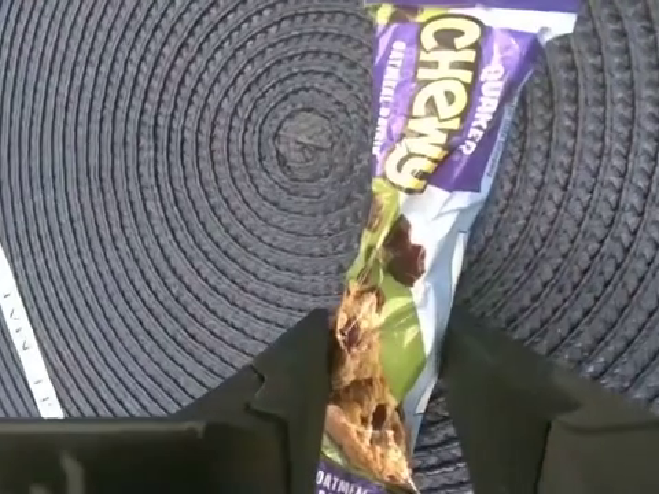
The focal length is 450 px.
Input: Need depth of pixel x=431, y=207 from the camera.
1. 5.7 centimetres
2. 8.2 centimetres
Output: 2
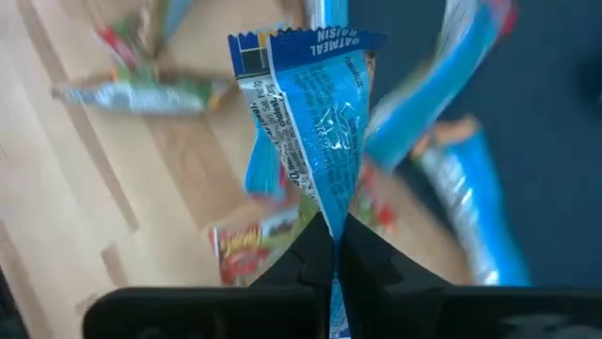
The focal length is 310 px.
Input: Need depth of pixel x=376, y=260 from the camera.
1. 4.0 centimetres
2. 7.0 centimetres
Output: 2
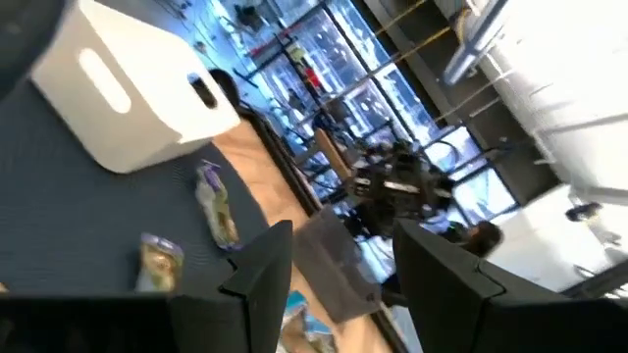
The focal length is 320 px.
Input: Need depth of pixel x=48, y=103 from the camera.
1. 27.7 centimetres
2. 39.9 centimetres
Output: 1
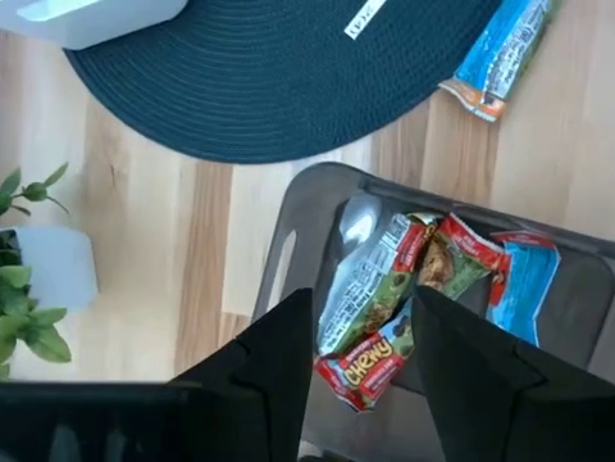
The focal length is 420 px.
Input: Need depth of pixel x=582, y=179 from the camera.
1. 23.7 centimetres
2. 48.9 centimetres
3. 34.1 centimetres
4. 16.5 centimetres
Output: 1
